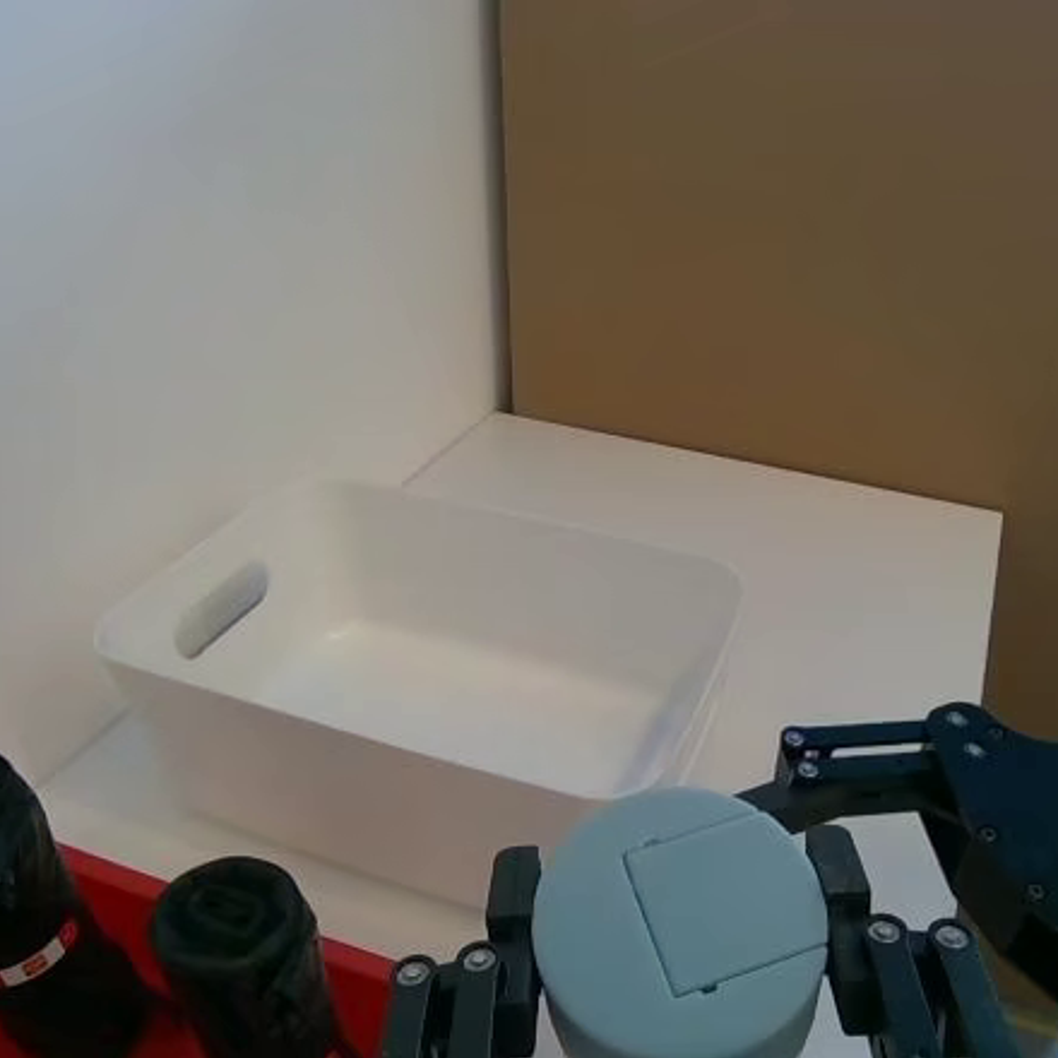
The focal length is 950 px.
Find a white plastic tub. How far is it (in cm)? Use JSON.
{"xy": [395, 684], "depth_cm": 60.8}
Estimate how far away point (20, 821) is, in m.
0.32
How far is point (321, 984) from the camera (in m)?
0.30
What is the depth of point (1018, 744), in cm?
23.5
